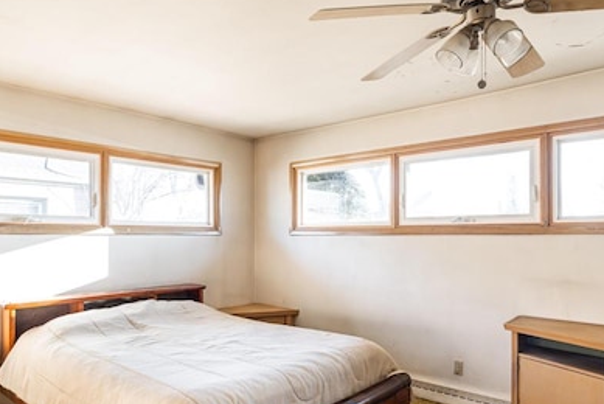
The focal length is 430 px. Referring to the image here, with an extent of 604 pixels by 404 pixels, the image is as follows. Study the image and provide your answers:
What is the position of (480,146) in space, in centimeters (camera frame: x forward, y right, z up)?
(337, 137, 41)

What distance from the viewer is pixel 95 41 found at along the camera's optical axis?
249 cm

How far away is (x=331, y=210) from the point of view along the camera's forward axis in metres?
4.30

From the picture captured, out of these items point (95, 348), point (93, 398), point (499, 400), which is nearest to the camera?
point (93, 398)

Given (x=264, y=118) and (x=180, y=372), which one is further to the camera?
(x=264, y=118)

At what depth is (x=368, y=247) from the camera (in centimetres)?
390

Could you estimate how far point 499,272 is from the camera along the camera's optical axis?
10.4ft

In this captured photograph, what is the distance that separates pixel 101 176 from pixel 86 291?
96 centimetres

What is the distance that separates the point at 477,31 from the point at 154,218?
10.4 ft

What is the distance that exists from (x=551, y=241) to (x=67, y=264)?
359 centimetres

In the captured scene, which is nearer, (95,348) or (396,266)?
(95,348)

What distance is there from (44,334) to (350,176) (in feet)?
9.31

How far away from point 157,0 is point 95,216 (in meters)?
2.11

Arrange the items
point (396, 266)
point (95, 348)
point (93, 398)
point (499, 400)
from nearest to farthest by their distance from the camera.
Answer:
point (93, 398)
point (95, 348)
point (499, 400)
point (396, 266)

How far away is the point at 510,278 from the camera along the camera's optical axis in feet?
10.2

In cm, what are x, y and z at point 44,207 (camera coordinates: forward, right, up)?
(331, -201, -5)

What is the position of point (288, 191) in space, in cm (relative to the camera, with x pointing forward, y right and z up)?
(457, -15, 9)

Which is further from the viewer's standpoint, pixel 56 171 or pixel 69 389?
pixel 56 171

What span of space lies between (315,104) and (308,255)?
1.52 meters

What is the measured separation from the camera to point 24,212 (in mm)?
3203

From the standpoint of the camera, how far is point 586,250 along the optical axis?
2834 millimetres

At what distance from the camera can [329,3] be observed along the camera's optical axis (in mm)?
2110

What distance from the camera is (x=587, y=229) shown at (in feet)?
9.28
